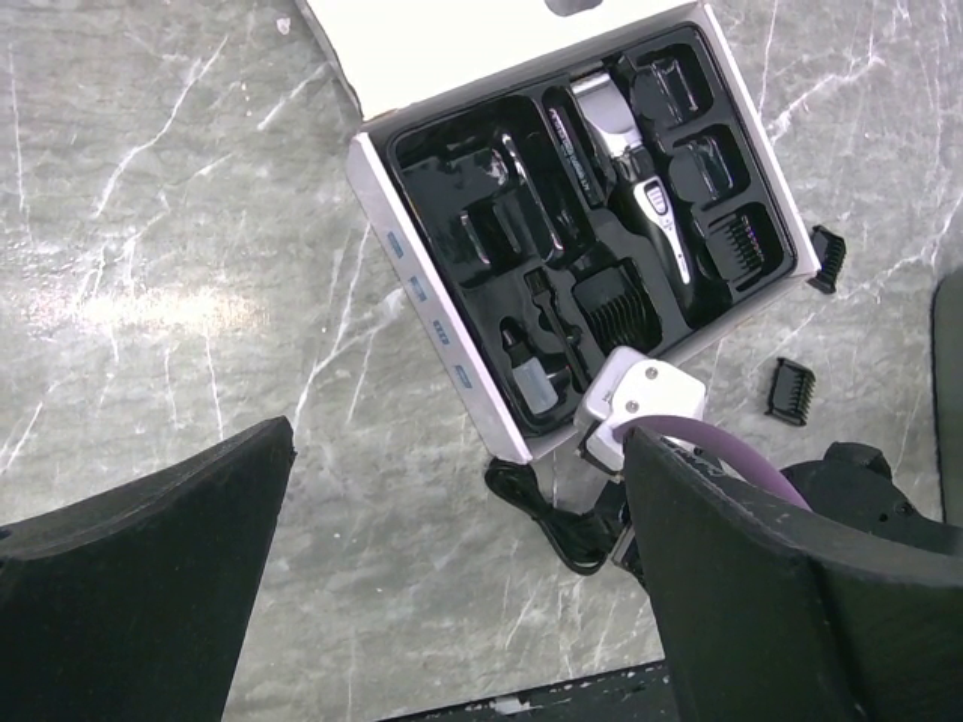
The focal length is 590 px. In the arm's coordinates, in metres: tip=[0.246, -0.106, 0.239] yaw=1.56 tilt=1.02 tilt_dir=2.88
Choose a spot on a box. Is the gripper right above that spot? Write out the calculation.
Box: at (467, 89)
Spot straight below the gripper: (331, 422)
Error right in the picture ≈ 0.061 m
Error up in the picture ≈ 0.195 m
Picture right, in the arm's axes = (cos(yaw), sin(yaw)) = (cos(1.56), sin(1.56)) = (0.011, 1.000)
Picture up, in the arm's axes = (-sin(yaw), cos(yaw)) = (-1.000, 0.011)
Move = error right × picture right + error up × picture up = 0.061 × (0.011, 1.000) + 0.195 × (-1.000, 0.011) = (-0.194, 0.063) m
Target = tip + move = (0.246, -0.106) + (-0.194, 0.063) = (0.052, -0.043) m
Distance to move = √((-0.194)² + 0.063²) = 0.204 m
Lined up (within 0.02 m)? 0.204 ≥ 0.02, so no
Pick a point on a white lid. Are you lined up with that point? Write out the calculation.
White lid: at (402, 51)
Spot straight below the gripper: (331, 422)
Error right in the picture ≈ 0.020 m
Error up in the picture ≈ 0.203 m
Picture right, in the arm's axes = (cos(yaw), sin(yaw)) = (cos(1.56), sin(1.56)) = (0.011, 1.000)
Picture up, in the arm's axes = (-sin(yaw), cos(yaw)) = (-1.000, 0.011)
Move = error right × picture right + error up × picture up = 0.020 × (0.011, 1.000) + 0.203 × (-1.000, 0.011) = (-0.203, 0.022) m
Target = tip + move = (0.246, -0.106) + (-0.203, 0.022) = (0.043, -0.084) m
Distance to move = √((-0.203)² + 0.022²) = 0.204 m
Lined up (within 0.02 m)? 0.204 ≥ 0.02, so no
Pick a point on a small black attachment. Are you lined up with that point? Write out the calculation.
Small black attachment: at (793, 384)
Spot straight below the gripper: (331, 422)
Error right in the picture ≈ 0.371 m
Error up in the picture ≈ 0.036 m
Picture right, in the arm's axes = (cos(yaw), sin(yaw)) = (cos(1.56), sin(1.56)) = (0.011, 1.000)
Picture up, in the arm's axes = (-sin(yaw), cos(yaw)) = (-1.000, 0.011)
Move = error right × picture right + error up × picture up = 0.371 × (0.011, 1.000) + 0.036 × (-1.000, 0.011) = (-0.032, 0.371) m
Target = tip + move = (0.246, -0.106) + (-0.032, 0.371) = (0.214, 0.265) m
Distance to move = √((-0.032)² + 0.371²) = 0.372 m
Lined up (within 0.02 m)? 0.372 ≥ 0.02, so no
